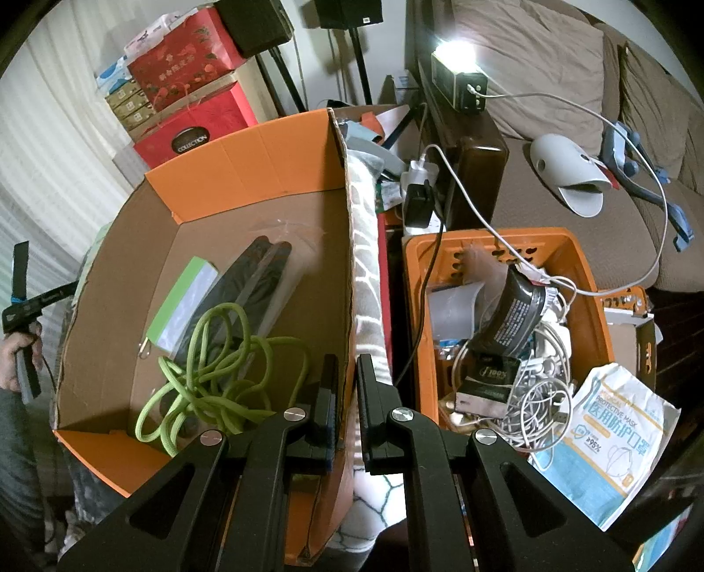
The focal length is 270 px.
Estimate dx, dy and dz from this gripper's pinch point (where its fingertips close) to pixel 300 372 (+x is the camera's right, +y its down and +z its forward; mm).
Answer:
(-34, 22, 60)

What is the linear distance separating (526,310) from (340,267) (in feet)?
0.608

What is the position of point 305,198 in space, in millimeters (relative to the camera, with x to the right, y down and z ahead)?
(-44, -102, 280)

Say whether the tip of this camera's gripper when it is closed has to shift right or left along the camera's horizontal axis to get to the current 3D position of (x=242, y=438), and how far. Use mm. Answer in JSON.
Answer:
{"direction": "left", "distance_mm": 33}

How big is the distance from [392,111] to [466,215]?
0.428 m

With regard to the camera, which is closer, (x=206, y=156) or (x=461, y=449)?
(x=461, y=449)

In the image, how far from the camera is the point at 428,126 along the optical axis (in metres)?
0.512

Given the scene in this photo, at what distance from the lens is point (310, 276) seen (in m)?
0.231

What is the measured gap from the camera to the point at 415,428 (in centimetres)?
7.2

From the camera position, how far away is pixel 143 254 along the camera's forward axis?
0.822 ft

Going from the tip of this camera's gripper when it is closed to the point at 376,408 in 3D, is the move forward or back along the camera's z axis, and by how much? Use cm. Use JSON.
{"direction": "back", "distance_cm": 4.5}

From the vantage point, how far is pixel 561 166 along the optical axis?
0.390 meters

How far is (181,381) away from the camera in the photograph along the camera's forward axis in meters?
0.160

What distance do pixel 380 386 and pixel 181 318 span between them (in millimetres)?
213

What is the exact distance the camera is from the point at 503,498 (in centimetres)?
4.2

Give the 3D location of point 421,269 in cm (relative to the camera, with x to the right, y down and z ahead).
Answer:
(8.9, -2.7, 31.1)

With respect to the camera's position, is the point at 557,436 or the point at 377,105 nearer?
the point at 557,436

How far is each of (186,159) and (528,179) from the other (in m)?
0.639

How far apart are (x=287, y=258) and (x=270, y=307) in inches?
1.96

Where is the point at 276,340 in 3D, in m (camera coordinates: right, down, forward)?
(-0.049, 0.034, 0.188)

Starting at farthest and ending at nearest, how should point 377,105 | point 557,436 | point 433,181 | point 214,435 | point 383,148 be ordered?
point 377,105 → point 383,148 → point 433,181 → point 557,436 → point 214,435

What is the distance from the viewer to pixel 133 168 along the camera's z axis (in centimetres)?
57.2

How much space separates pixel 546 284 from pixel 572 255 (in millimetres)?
107

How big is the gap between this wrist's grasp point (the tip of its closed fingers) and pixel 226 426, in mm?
88

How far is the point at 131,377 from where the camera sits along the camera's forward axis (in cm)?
21.3

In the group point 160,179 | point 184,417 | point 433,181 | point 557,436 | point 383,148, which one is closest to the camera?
point 184,417

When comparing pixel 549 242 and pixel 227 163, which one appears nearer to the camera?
pixel 227 163
